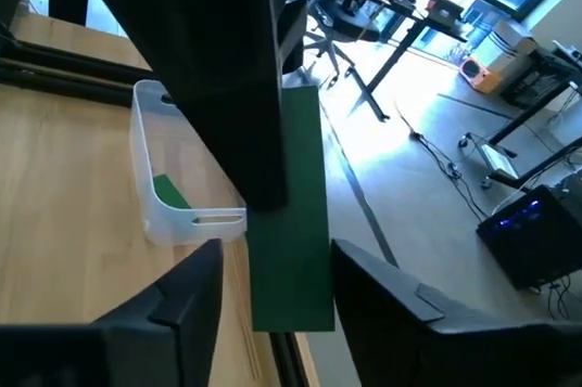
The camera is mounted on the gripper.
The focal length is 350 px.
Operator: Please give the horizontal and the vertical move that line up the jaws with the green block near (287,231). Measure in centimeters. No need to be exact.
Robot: right by 0 / up by 1
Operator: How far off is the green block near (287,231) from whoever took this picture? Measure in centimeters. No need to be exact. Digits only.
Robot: 10
